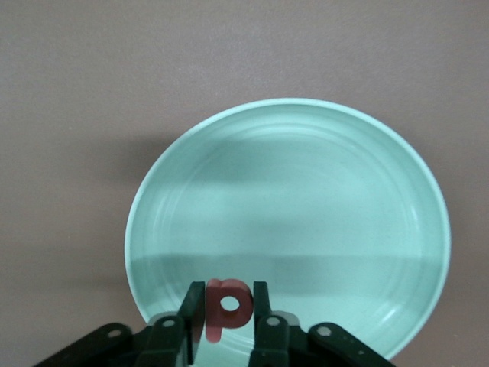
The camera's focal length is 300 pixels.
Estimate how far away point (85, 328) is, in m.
0.23
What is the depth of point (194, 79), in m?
0.18
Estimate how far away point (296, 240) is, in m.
0.20
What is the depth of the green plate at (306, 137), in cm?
17.8
